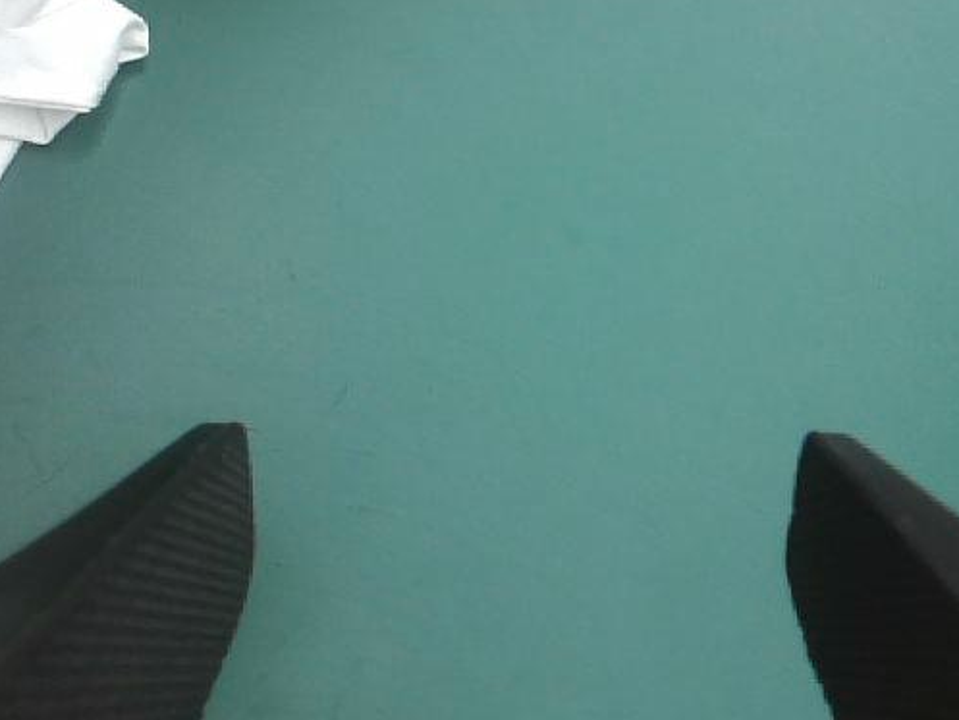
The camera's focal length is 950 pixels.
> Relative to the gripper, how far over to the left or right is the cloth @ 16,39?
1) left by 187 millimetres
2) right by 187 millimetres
1
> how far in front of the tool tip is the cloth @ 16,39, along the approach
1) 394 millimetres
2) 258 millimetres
2
